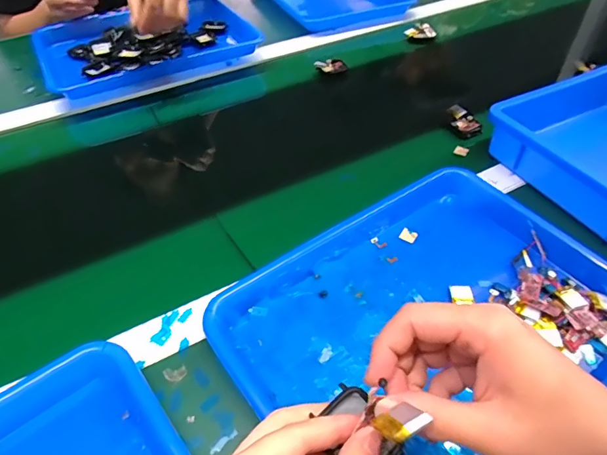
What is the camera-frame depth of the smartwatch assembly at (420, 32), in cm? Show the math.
Edge pixels: (403, 33), (436, 33)
Real span across the view ~ 6.1 cm
Span in pixels = 436 - 403 = 33 px
Focal length ~ 440 px
Depth = focal length * real span / span in pixels = 440 * 6.1 / 33 = 81.3 cm
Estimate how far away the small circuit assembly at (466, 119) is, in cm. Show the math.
Edge pixels: (448, 108), (475, 136)
Real span across the view ~ 5.5 cm
Span in pixels = sqrt((475 - 448)**2 + (136 - 108)**2) = 39 px
Depth = focal length * real span / span in pixels = 440 * 5.5 / 39 = 62.1 cm
